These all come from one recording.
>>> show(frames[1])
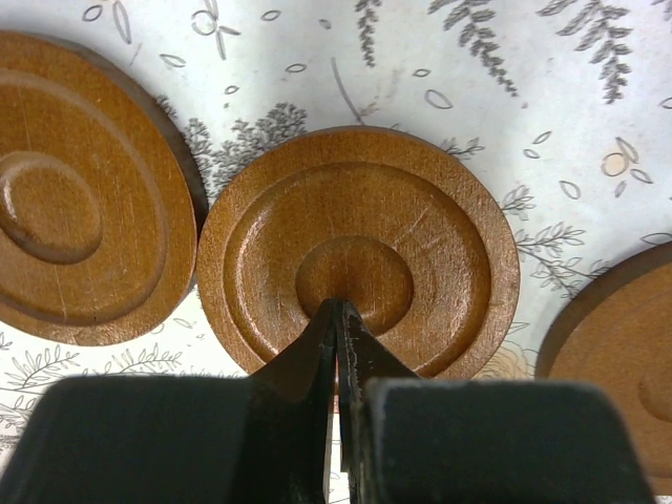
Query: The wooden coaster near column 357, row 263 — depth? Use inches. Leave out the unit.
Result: 5.6
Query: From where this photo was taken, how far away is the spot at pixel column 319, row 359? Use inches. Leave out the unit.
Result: 3.5
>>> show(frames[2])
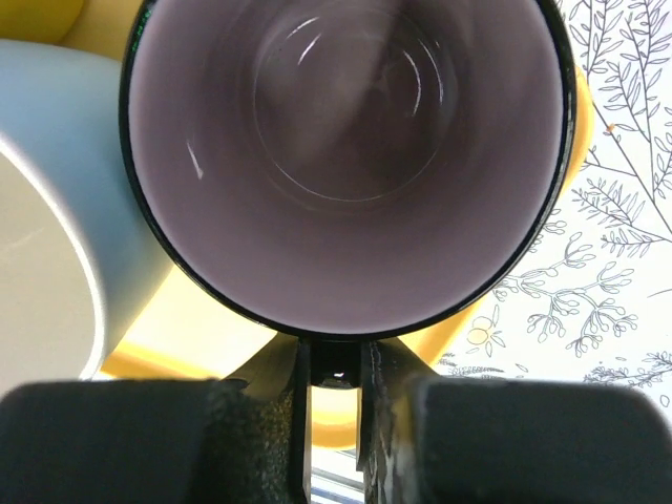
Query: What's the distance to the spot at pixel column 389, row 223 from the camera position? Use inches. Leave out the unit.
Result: 5.0
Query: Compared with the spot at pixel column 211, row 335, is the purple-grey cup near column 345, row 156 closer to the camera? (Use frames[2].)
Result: yep
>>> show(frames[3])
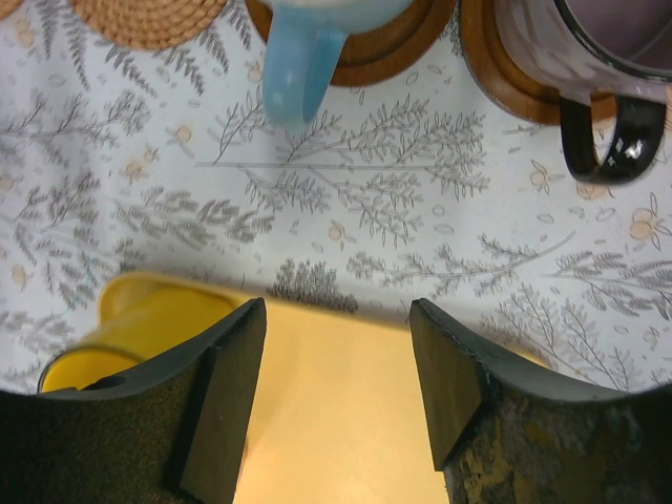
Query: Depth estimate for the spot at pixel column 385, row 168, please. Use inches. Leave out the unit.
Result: 9.1
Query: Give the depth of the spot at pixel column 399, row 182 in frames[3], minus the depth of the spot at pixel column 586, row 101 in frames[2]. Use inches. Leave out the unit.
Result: 3.4
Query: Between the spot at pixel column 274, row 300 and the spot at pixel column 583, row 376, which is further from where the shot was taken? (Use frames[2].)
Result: spot at pixel column 583, row 376
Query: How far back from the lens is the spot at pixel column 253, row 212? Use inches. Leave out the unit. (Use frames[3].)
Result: 9.9
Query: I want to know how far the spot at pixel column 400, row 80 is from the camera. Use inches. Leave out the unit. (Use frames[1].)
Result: 4.8
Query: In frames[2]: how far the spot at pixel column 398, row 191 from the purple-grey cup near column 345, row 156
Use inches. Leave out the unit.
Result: 0.9
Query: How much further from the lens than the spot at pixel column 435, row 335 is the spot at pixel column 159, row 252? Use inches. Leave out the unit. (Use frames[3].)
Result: 6.1
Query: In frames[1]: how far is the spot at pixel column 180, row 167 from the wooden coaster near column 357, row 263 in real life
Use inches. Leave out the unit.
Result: 2.6
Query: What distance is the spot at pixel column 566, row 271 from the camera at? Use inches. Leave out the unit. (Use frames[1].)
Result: 5.6
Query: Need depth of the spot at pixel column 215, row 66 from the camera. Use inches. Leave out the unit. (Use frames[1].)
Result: 4.9
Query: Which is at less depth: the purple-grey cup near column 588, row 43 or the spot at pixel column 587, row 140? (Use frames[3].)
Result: purple-grey cup near column 588, row 43
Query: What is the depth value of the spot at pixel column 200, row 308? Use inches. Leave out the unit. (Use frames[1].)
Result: 6.4
